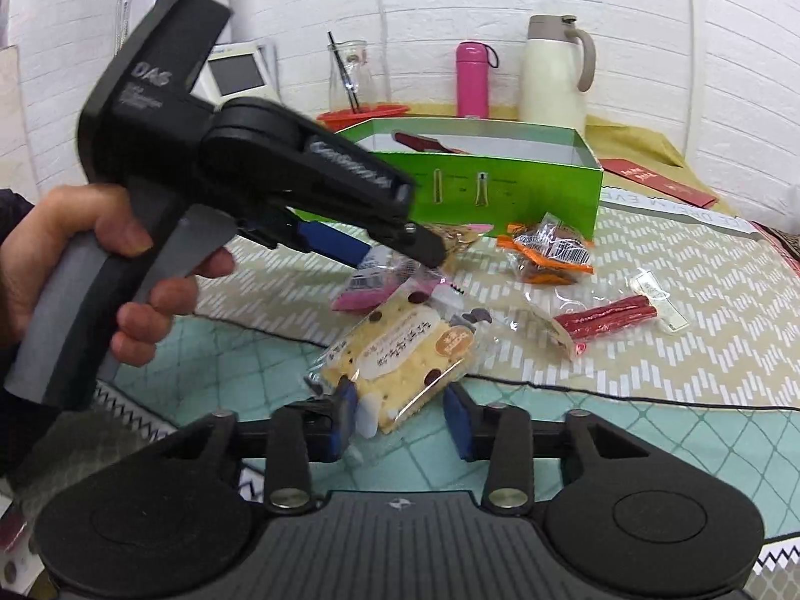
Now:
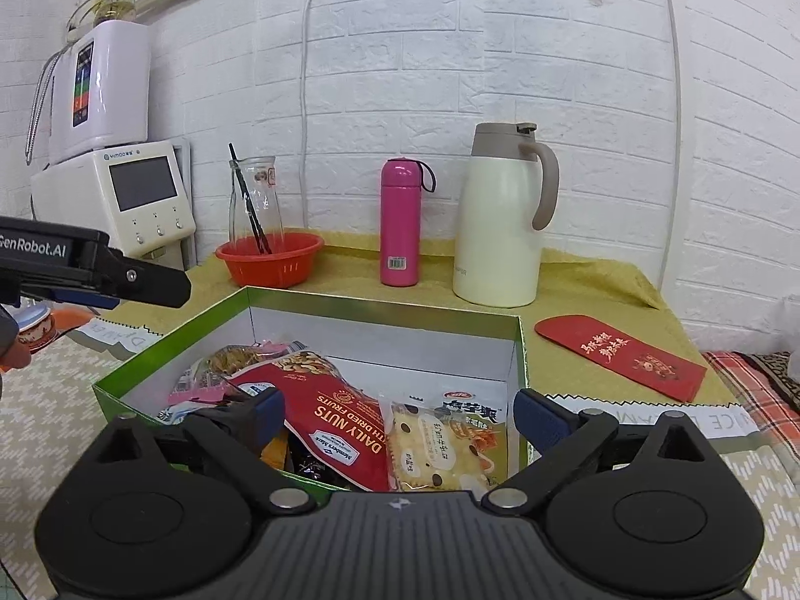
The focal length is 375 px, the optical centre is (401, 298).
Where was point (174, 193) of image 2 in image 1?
[262, 83]
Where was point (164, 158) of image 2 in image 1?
[250, 55]
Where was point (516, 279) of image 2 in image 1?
hidden
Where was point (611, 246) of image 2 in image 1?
[642, 117]
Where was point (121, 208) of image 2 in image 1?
[222, 94]
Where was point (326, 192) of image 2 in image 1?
[406, 72]
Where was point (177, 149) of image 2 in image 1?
[262, 48]
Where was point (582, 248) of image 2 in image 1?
[618, 116]
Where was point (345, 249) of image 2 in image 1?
[424, 116]
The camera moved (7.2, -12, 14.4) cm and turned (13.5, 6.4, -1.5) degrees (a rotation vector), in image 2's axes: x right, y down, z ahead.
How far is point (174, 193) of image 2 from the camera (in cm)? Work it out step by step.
Match in image 1: (262, 83)
Lens distortion: too large to triangulate
Depth ≈ 66.6 cm
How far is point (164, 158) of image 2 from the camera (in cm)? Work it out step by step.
Match in image 1: (250, 55)
Lens distortion: too large to triangulate
Depth ≈ 64.1 cm
